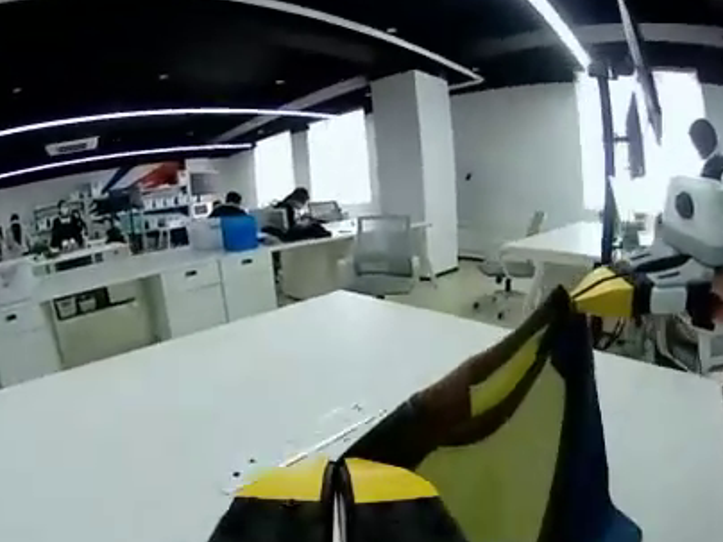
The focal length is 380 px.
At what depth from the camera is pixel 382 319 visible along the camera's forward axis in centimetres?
101.2

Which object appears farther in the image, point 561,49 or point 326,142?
point 326,142

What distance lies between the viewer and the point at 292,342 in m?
0.871

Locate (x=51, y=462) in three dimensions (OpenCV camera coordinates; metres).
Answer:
(-0.479, 0.289, 0.378)

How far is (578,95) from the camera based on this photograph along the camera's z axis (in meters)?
3.826

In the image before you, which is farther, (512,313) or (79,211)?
(79,211)

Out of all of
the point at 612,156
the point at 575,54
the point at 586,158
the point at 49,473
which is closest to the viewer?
the point at 49,473

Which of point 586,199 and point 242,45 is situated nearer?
point 242,45

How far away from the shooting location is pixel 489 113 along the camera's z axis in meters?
4.688

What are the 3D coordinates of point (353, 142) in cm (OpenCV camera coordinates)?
(-10.1, -196.9, 554.5)

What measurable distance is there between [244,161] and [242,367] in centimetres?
586.2

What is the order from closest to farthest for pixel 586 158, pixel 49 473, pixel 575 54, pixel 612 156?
pixel 49 473
pixel 612 156
pixel 575 54
pixel 586 158

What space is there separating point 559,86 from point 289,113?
3857 millimetres

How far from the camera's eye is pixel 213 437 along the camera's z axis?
1.646ft

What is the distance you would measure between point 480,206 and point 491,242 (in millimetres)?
513

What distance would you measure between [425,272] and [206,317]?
260.3 centimetres

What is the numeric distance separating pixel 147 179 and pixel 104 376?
555.2 cm

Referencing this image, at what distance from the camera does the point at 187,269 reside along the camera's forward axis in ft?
7.041

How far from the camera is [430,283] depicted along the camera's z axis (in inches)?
170.41

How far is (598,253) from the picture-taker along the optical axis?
1.936 m

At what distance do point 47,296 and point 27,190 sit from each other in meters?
4.675

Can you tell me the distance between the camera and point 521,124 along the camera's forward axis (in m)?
4.437

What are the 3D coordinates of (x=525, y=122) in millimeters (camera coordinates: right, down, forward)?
(2177, -1981, 4397)
